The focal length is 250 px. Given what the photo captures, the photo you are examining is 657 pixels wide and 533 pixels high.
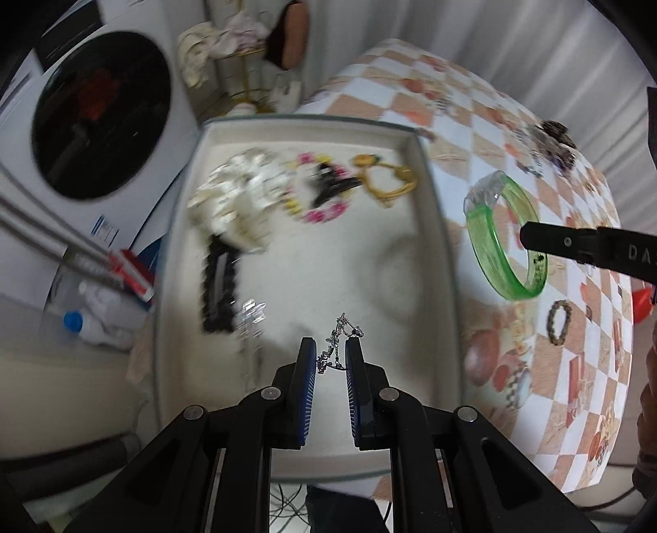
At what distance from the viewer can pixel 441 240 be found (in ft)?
0.589

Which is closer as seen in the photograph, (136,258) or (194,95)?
(136,258)

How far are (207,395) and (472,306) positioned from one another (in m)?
0.230

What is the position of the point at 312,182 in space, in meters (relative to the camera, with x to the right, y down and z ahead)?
(-0.017, -0.085, 0.210)

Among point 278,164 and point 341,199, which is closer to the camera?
point 278,164

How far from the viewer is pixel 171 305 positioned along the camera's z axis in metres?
0.161

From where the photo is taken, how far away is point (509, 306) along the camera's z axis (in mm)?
207

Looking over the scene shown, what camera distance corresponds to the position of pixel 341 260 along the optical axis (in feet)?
0.636

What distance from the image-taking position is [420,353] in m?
0.181

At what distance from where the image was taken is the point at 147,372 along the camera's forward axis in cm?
15.9

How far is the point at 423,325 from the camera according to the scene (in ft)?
0.616

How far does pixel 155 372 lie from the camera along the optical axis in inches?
5.15

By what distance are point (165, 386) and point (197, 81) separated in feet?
2.745

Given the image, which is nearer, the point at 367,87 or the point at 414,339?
the point at 414,339

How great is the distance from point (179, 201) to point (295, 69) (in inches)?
35.64

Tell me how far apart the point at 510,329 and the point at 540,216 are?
0.609ft

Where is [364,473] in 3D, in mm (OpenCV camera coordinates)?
(21, 125, 127)

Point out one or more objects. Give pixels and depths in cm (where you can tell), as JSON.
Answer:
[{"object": "white scrunchie", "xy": [234, 197], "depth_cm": 15.3}, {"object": "black bead strand", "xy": [218, 287]}, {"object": "white-lined tray", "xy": [436, 213], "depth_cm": 18.6}, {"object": "yellow bracelet", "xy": [390, 185]}, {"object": "bangle", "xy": [505, 246]}]
